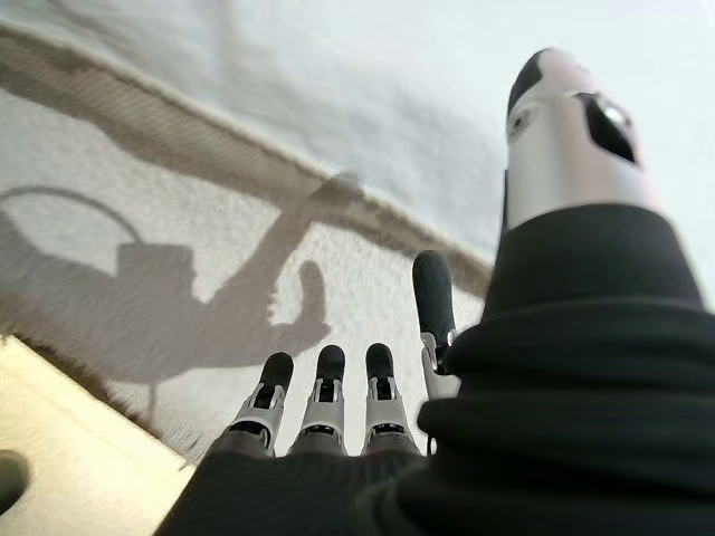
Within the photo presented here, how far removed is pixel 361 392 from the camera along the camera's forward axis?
21.0 centimetres

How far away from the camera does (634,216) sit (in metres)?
0.051

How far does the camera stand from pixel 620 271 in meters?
0.048

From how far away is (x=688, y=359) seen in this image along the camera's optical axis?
4.4cm

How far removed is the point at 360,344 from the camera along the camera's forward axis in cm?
20.7

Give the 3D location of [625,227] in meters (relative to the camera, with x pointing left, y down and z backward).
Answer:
(-0.040, -0.007, -0.050)

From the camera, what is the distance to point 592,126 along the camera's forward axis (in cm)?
5.8

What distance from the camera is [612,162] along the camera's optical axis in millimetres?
55

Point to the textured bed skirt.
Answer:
[133, 223]

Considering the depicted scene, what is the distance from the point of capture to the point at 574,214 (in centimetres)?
5.3

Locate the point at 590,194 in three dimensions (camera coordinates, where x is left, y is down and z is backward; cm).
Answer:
(-3.7, -1.2, -5.3)
